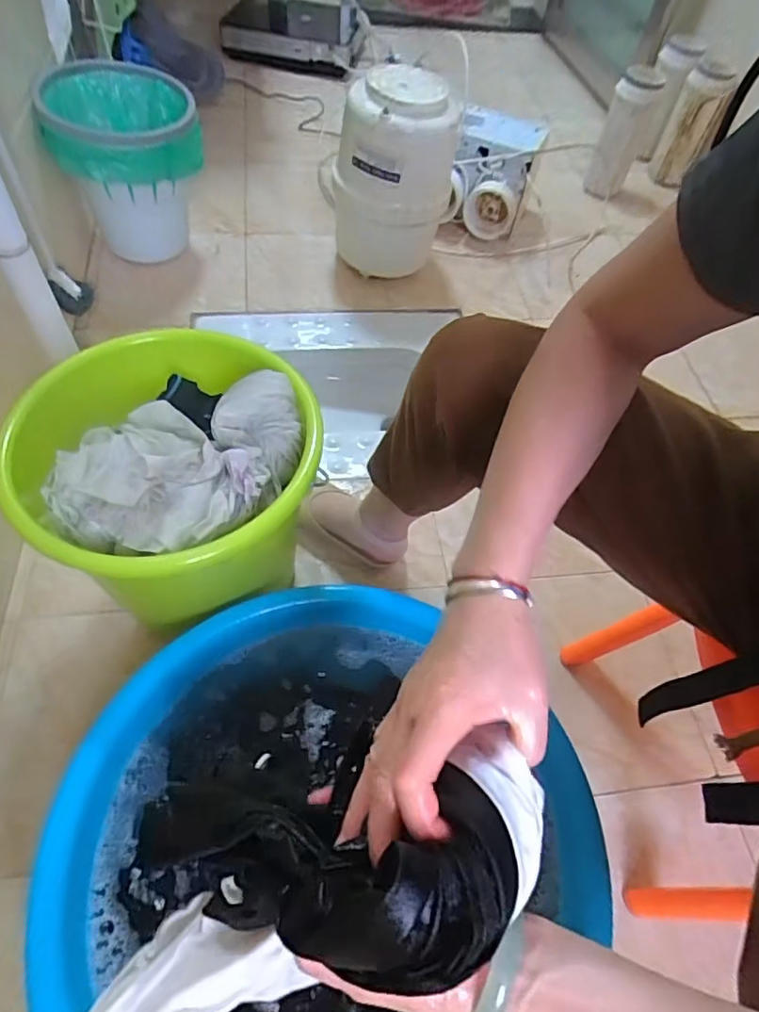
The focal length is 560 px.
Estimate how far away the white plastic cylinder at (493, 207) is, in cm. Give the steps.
Edge pixels: (490, 180), (490, 241)
Physical span ≈ 14.5 cm
Span in the image = 241 − 180 = 61 px
Depth = focal length × physical span / span in the image = 560 × 14.5 / 61 = 133.1 cm
